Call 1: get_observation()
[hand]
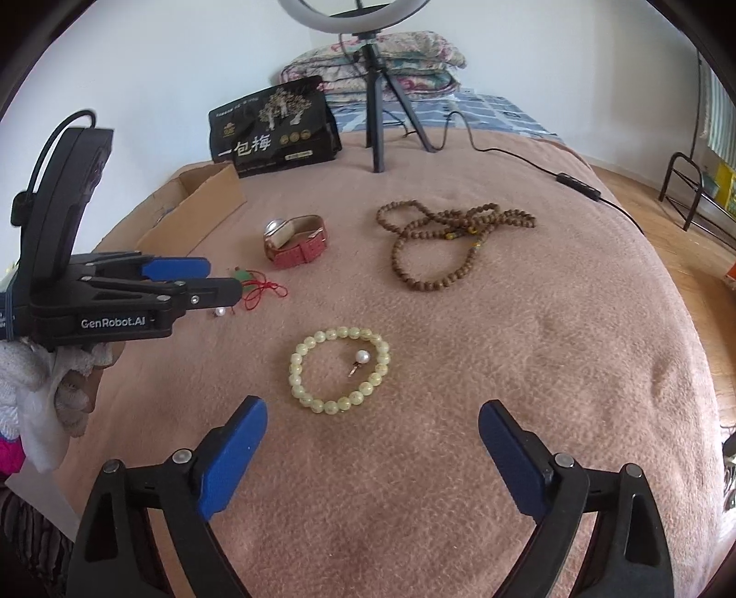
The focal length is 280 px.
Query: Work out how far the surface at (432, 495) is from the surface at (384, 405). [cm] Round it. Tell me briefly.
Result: About 6 centimeters.
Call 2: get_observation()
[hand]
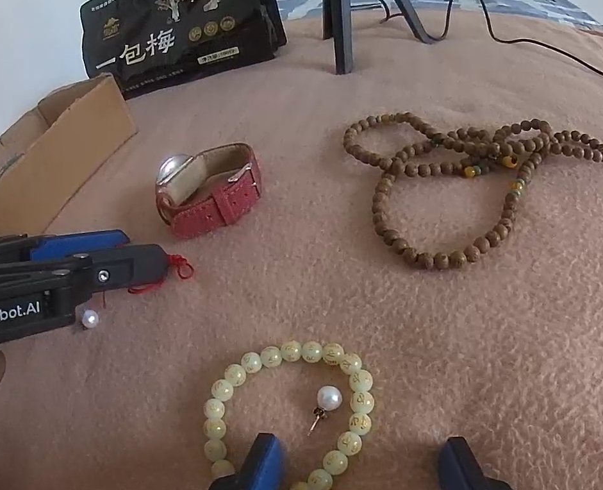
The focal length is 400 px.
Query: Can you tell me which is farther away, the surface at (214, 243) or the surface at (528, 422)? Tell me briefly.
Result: Looks like the surface at (214, 243).
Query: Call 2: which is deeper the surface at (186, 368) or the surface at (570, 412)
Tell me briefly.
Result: Looks like the surface at (186, 368).
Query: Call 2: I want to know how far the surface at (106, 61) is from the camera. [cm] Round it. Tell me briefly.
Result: Approximately 41 centimeters.
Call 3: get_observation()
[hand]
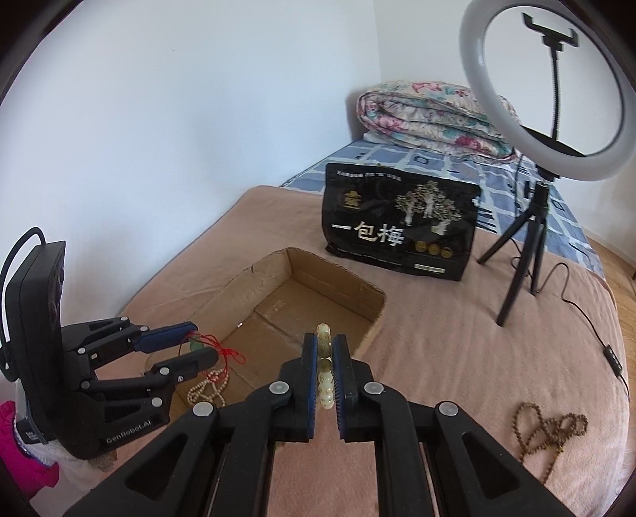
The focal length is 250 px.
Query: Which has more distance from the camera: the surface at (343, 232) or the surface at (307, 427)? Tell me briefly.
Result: It would be the surface at (343, 232).
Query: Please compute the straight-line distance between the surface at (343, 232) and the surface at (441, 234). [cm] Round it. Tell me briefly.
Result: I get 15 centimeters.
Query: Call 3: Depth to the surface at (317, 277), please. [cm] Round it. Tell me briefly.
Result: Roughly 34 centimeters from the viewpoint.
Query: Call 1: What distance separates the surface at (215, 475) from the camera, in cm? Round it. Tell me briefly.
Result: The camera is 6 centimeters from the surface at (215, 475).
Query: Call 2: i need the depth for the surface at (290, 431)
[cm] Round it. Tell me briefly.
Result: Approximately 12 centimeters.
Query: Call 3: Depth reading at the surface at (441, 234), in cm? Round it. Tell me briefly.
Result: Roughly 31 centimeters from the viewpoint.
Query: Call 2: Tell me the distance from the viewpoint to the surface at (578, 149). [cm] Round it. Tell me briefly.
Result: Roughly 18 centimeters from the viewpoint.
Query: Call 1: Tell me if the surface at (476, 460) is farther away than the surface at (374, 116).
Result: No.
